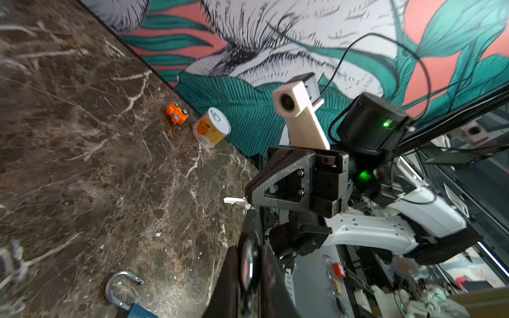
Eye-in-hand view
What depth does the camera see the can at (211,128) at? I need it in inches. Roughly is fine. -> 17
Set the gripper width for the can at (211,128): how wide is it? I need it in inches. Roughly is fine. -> 4
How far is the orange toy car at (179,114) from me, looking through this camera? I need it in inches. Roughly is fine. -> 16
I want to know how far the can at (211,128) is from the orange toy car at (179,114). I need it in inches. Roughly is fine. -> 3
